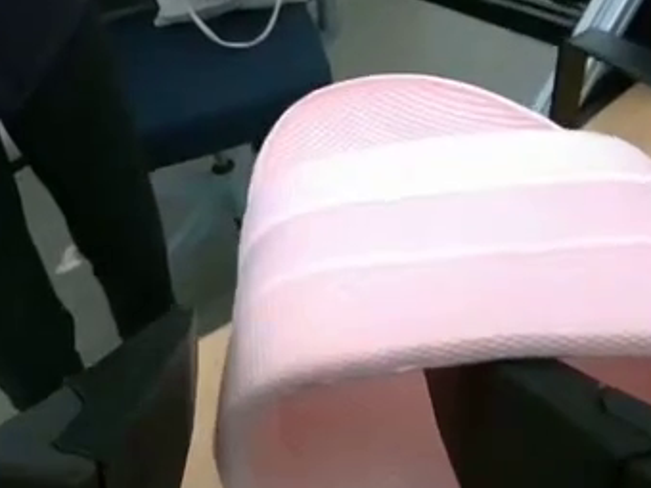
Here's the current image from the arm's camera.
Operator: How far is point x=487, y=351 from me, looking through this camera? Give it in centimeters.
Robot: ~8.6 centimeters
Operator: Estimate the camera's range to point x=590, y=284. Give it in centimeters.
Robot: ~9.1 centimeters
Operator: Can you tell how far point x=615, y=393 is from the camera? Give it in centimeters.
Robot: ~7.7 centimeters
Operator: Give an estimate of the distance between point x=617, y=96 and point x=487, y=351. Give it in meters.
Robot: ~0.399 meters
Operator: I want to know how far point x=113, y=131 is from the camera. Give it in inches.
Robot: ~31.8 inches
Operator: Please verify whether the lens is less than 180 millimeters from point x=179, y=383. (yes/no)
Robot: Yes
